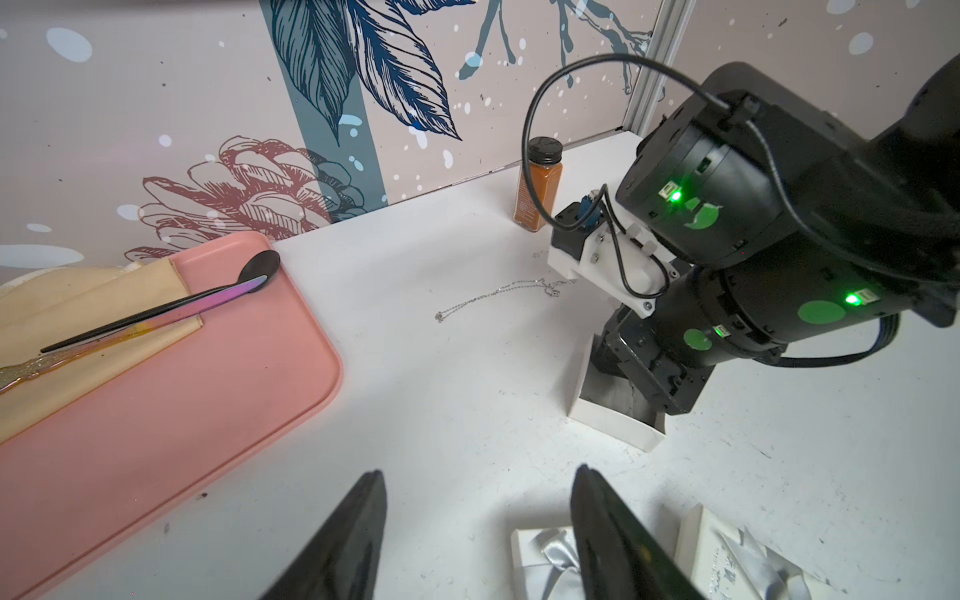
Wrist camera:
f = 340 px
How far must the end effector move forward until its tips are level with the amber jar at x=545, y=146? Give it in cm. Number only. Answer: 37.1
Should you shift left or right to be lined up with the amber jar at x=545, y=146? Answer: right
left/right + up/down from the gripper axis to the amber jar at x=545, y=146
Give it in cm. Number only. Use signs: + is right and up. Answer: (8.1, 5.2)
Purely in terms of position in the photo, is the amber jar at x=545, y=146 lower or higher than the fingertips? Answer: higher
